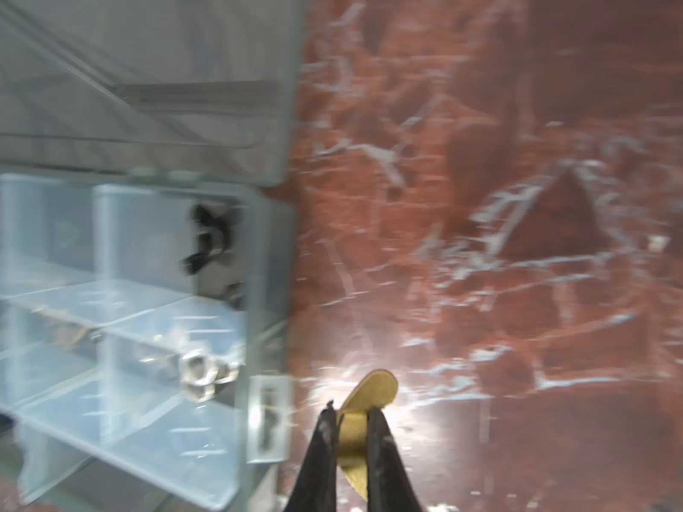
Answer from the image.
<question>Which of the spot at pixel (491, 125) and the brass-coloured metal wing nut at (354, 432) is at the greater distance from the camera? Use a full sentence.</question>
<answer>Of the pair the spot at pixel (491, 125) and the brass-coloured metal wing nut at (354, 432), the one farther out is the spot at pixel (491, 125).</answer>
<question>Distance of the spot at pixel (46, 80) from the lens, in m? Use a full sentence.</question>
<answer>Seen from the camera, the spot at pixel (46, 80) lies at a depth of 0.217 metres.</answer>
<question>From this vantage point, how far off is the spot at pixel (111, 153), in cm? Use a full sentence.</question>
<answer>The range from the camera to the spot at pixel (111, 153) is 20.5 centimetres.</answer>
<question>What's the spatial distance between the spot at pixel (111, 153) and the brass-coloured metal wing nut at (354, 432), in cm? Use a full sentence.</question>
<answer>Taking depth into account, the spot at pixel (111, 153) and the brass-coloured metal wing nut at (354, 432) are 23.3 centimetres apart.</answer>
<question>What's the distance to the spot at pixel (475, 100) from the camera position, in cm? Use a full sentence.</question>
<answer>The distance between the lens and the spot at pixel (475, 100) is 13.4 centimetres.</answer>
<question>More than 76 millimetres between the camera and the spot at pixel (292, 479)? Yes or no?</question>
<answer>yes</answer>
